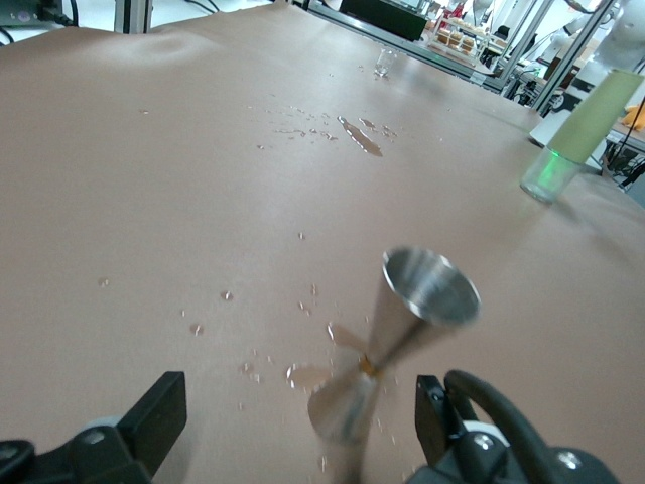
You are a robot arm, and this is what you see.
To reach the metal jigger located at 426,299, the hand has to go right.
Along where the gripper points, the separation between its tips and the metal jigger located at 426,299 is 31 millimeters.
